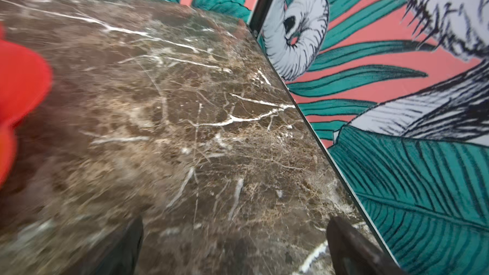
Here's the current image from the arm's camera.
From the tips of the fingers, how far forward along the approach axis is the fruit bowl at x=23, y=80? I need it in centimeters. No need to be exact.
8
Looking down from my wrist, is the fruit bowl off to my left? True or false?
true
Would you say the end effector should go up or down, in its camera view, to point directly at the fruit bowl?
up
